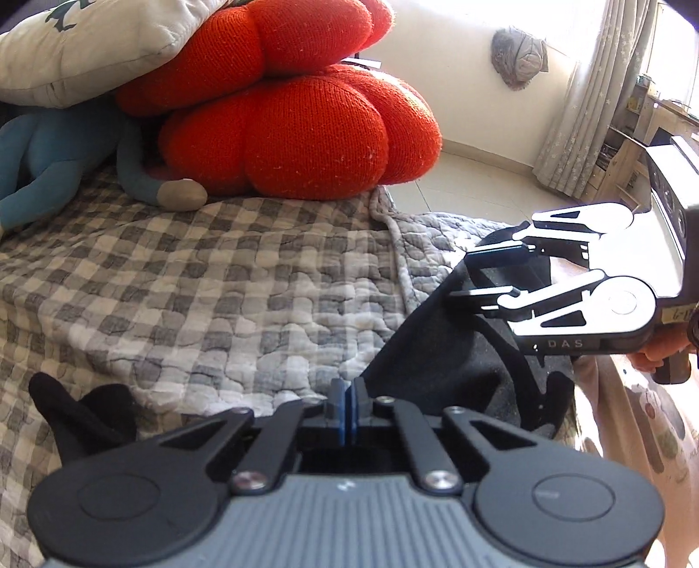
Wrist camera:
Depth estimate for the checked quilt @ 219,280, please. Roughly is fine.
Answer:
221 mm
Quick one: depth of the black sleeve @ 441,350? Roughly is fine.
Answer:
185 mm
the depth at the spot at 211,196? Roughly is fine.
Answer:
285 mm
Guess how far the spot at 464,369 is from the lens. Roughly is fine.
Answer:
180 mm
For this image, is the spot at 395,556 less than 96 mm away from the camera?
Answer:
yes
